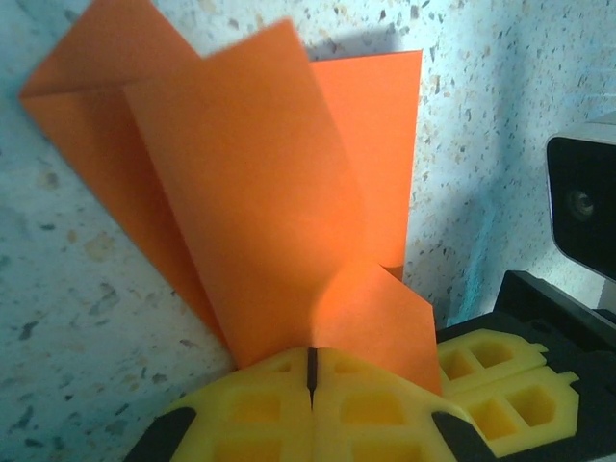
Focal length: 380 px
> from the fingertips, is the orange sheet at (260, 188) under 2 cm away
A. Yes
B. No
B
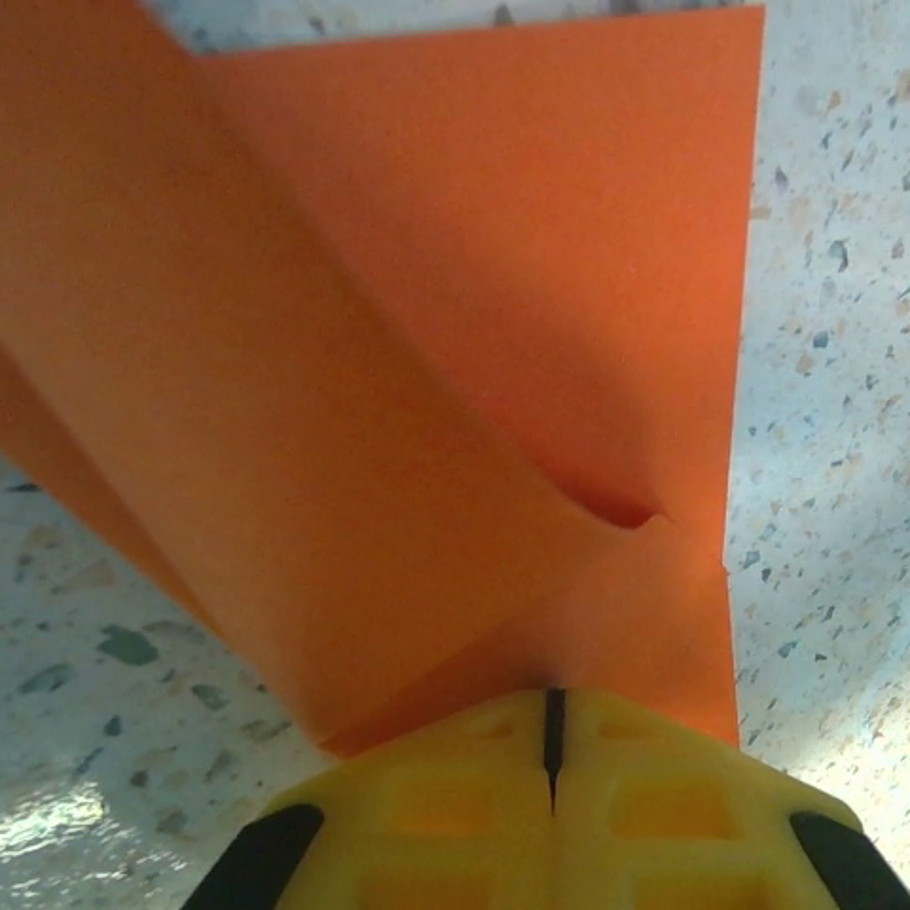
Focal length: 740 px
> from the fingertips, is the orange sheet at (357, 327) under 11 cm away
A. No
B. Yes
B
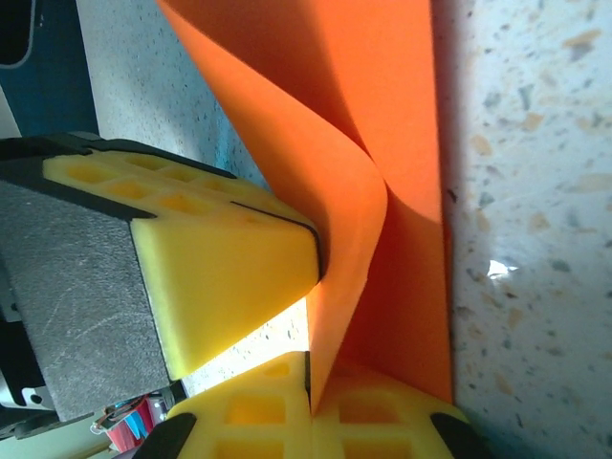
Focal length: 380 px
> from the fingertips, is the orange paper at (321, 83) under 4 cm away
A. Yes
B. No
B
